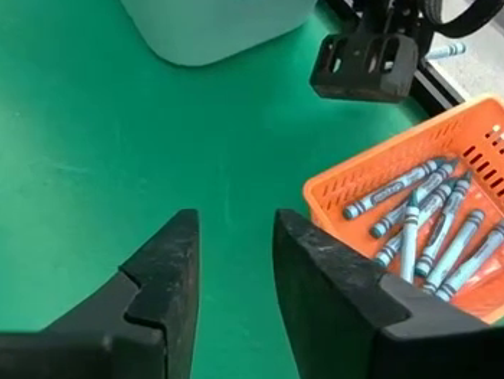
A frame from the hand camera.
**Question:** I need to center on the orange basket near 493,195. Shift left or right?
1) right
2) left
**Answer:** 1) right

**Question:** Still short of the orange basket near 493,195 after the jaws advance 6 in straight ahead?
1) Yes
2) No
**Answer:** 1) Yes

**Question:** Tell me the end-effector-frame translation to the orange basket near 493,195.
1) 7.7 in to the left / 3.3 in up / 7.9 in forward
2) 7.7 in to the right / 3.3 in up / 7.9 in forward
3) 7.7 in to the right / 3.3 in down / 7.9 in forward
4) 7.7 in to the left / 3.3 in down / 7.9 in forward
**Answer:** 3) 7.7 in to the right / 3.3 in down / 7.9 in forward

